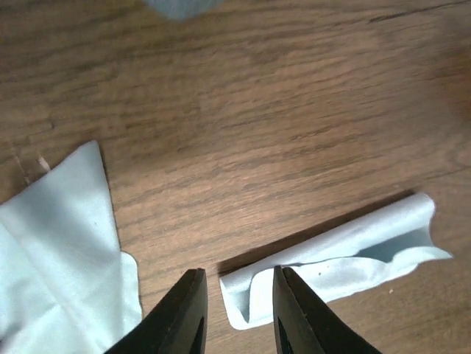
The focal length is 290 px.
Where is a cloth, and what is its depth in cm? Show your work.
Position in the image: (378, 247)
Edge pixels: (225, 306), (428, 227)
Span in the image = √((428 − 225)² + (306 − 227)²) = 218 px
Real span ≈ 14.4 cm
Distance = focal length × real span ÷ span in the image = 290 × 14.4 ÷ 218 = 19.2 cm
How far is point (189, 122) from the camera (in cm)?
15.1
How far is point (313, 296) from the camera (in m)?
0.071
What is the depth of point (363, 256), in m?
0.180
